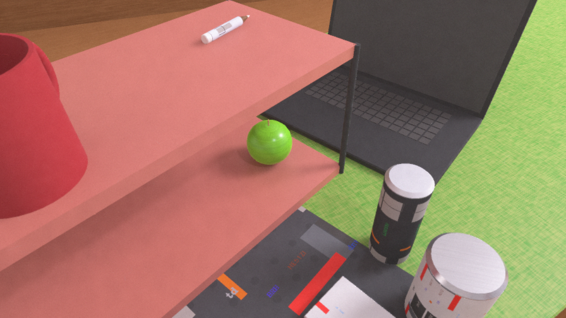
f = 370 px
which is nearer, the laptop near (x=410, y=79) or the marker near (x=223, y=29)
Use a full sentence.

Of the two, the laptop near (x=410, y=79) and the marker near (x=223, y=29), the one nearest the camera is the marker.

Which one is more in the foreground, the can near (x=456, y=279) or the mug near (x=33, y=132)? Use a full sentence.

Between the can near (x=456, y=279) and the mug near (x=33, y=132), the one that comes first in depth is the mug.

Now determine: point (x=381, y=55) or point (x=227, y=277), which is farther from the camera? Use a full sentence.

From the camera's viewpoint, the farther of point (x=381, y=55) and point (x=227, y=277) is point (x=381, y=55).

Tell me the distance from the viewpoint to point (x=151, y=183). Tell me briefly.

Point (x=151, y=183) is at a depth of 56.8 cm.

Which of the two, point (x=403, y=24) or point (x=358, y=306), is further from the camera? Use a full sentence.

Between point (x=403, y=24) and point (x=358, y=306), the greater distance from the camera belongs to point (x=403, y=24).

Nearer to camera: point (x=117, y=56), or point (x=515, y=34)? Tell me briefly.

Depth-wise, of point (x=117, y=56) and point (x=515, y=34), the nearer is point (x=117, y=56).

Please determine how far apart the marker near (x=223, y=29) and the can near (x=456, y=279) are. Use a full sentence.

The distance separating the marker near (x=223, y=29) and the can near (x=456, y=279) is roughly 38.5 cm.

